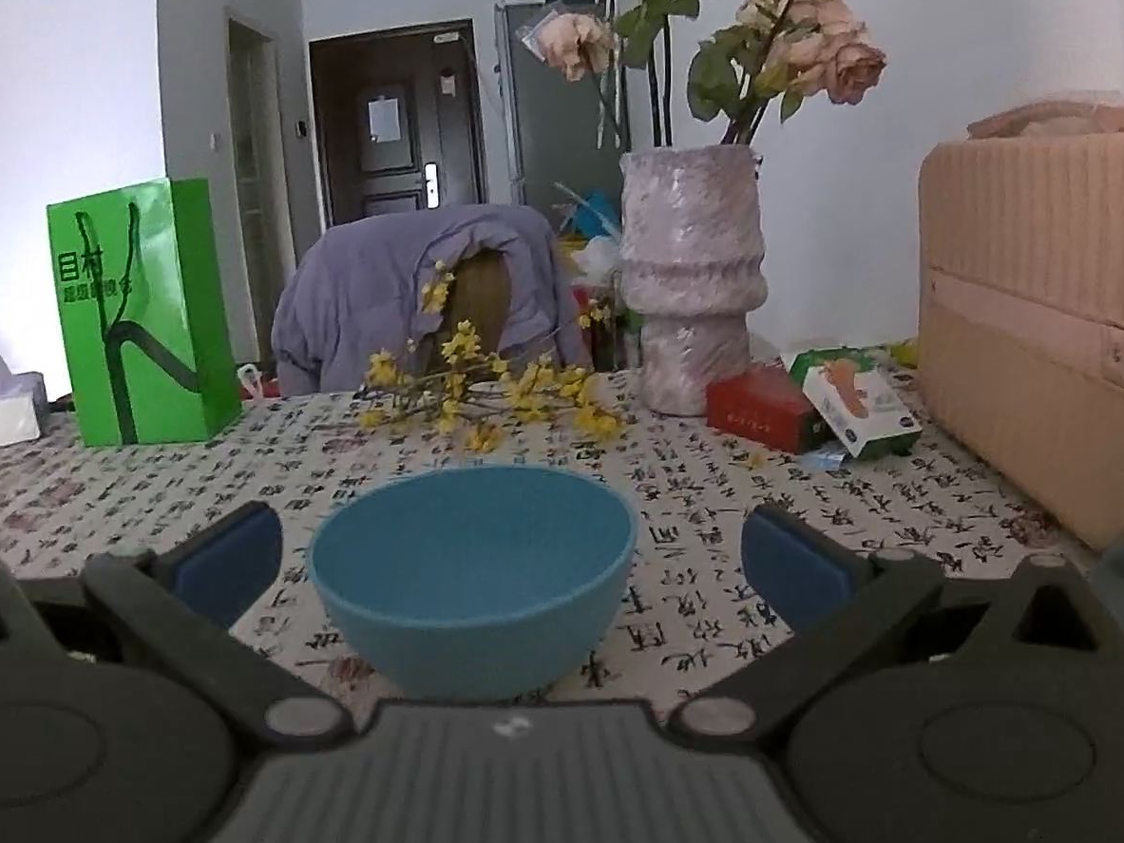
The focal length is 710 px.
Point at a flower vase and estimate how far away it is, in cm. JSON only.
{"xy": [694, 245], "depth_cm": 61.8}
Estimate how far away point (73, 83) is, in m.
2.721
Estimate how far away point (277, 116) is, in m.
4.375
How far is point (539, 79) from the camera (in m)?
3.238
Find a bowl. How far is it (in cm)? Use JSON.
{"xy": [472, 584], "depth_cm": 38.1}
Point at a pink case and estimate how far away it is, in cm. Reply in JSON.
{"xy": [1095, 314], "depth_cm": 30.1}
